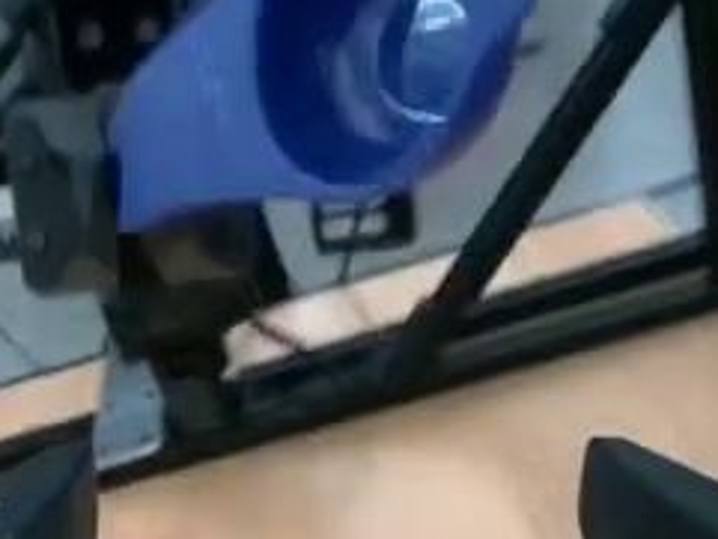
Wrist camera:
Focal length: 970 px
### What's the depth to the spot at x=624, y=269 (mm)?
Estimated at 672 millimeters.

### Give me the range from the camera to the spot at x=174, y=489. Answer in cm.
Its depth is about 61.6 centimeters.

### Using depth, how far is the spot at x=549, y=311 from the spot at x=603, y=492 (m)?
Roughly 0.562 meters.

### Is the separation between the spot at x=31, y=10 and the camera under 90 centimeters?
yes

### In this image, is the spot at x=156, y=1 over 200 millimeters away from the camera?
yes

